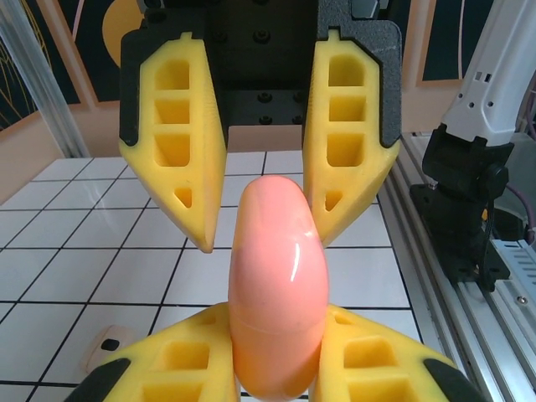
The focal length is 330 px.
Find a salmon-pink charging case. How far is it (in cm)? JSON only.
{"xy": [278, 276], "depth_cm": 6.2}
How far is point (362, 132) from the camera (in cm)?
9.7
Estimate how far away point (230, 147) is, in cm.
77.8
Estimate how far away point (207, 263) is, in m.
0.46
